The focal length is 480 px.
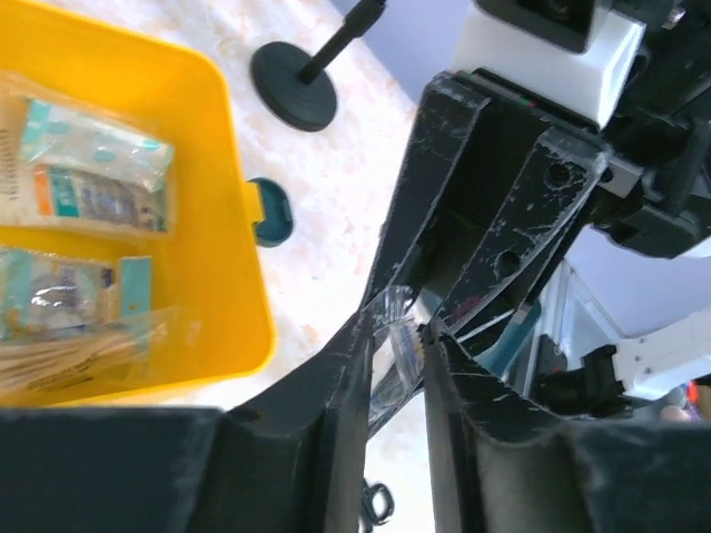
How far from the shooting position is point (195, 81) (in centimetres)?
33.6

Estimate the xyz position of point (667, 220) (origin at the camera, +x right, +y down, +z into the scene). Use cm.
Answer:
(15.8, -2.3, 23.0)

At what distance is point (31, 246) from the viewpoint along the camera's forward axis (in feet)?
1.102

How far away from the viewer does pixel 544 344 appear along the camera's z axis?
71.0 centimetres

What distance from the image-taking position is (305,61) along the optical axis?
570 millimetres

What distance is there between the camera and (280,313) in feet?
1.473

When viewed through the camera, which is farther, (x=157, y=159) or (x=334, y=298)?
(x=334, y=298)

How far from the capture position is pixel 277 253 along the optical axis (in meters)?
0.470

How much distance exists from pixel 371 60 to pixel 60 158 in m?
0.493

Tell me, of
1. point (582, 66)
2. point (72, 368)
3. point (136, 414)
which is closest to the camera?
point (136, 414)

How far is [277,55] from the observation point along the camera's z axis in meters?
0.545

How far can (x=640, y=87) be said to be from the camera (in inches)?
7.49

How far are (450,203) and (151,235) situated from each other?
0.824 feet

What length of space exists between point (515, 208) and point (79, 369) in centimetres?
27.3

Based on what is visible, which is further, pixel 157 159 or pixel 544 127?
pixel 157 159

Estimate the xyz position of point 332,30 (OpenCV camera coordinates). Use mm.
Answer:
(-31, -321, 656)

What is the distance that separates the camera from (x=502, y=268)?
160 millimetres

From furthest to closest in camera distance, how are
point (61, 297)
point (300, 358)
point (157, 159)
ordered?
point (157, 159), point (61, 297), point (300, 358)

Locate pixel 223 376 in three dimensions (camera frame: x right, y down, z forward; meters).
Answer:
(-0.070, 0.059, 0.262)

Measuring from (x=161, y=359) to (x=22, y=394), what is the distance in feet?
0.245

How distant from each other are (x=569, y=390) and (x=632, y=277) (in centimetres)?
35.2

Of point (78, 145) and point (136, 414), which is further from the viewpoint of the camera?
point (78, 145)

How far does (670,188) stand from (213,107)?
28.3 cm
